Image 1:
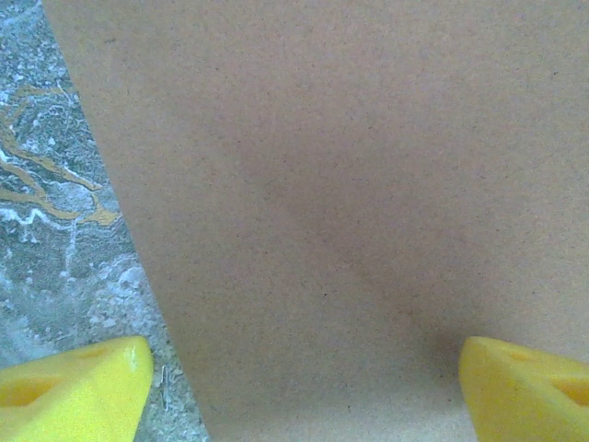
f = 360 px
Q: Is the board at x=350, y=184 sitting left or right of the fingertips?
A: Confirmed: right.
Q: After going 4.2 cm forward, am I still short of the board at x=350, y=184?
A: No
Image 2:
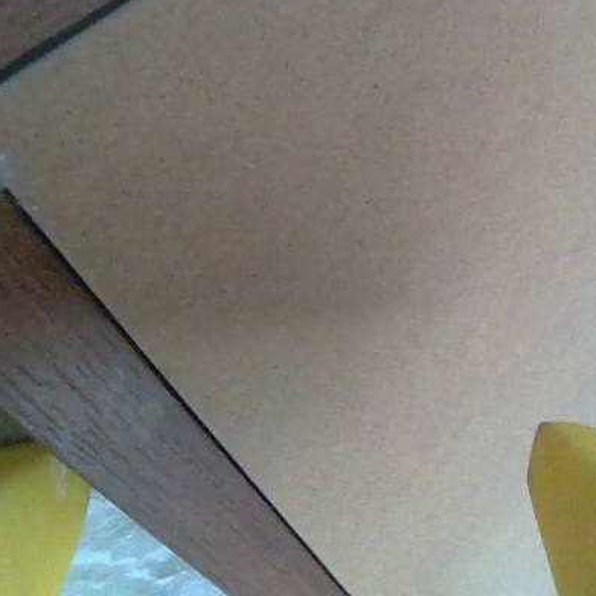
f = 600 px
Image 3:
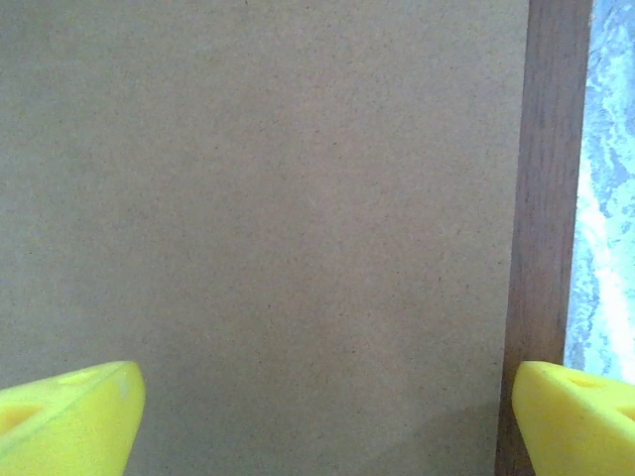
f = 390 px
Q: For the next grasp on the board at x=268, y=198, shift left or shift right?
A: Left, I think.
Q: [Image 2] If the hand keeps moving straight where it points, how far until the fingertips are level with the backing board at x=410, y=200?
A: 3.1 cm or so.
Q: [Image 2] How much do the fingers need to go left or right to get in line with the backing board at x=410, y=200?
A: 1.9 cm right or so.
